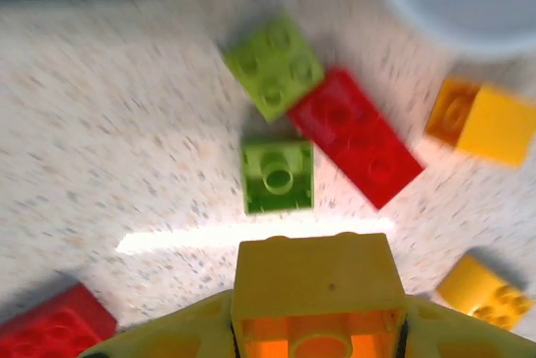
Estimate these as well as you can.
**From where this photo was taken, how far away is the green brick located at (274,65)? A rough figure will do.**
16 cm

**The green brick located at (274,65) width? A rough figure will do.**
3 cm

